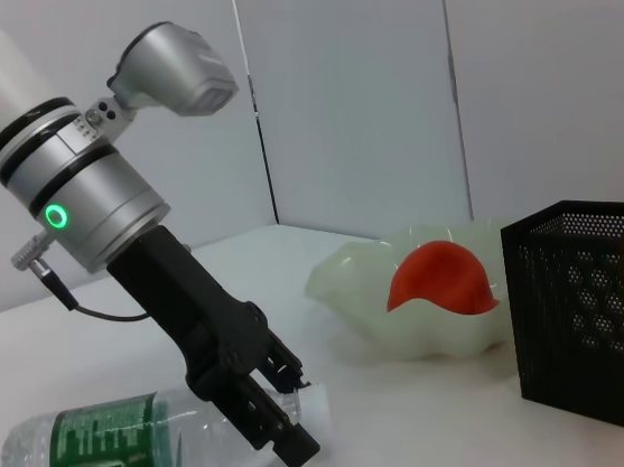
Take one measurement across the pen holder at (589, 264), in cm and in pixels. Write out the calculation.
Real size: about 13.0 cm
Edge pixels: (589, 203), (589, 416)
Size in pixels = 416 - 203 = 213 px
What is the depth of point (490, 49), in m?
0.643
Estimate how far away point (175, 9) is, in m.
0.931
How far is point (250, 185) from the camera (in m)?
1.023
